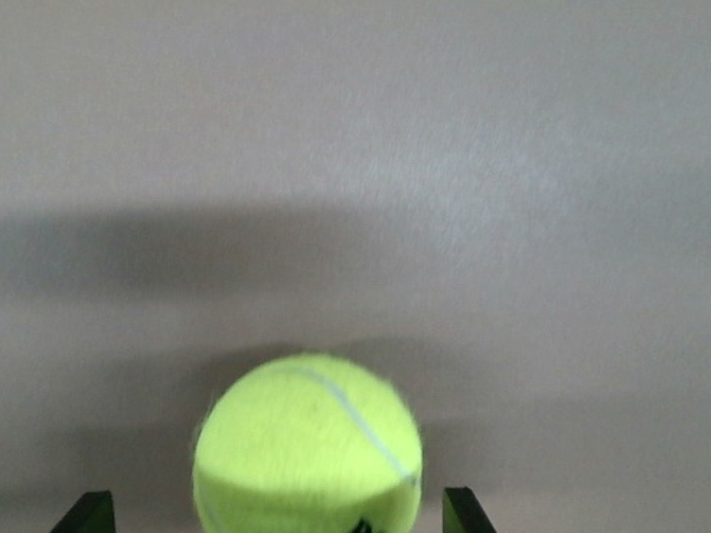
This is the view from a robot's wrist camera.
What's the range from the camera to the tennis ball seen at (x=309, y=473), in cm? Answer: The camera is 14.4 cm from the tennis ball seen at (x=309, y=473).
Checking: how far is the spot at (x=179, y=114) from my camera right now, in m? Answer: Depth: 0.187 m.
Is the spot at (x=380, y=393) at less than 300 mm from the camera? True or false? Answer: true
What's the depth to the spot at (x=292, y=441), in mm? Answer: Its depth is about 146 mm.
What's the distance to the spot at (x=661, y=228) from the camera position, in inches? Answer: Maybe 7.9 in.
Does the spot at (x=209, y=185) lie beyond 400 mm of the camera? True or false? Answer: false
